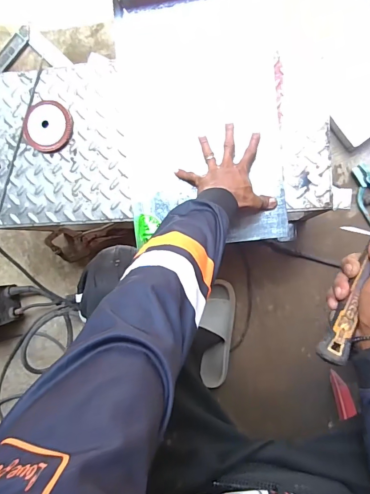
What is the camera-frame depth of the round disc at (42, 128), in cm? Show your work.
Edge pixels: (47, 100), (47, 153)
Actual span across the line of sight ≈ 10.1 cm
Span in pixels = 153 - 100 = 53 px
Focal length ≈ 340 px
Distance = focal length × actual span / span in pixels = 340 × 10.1 / 53 = 64.8 cm
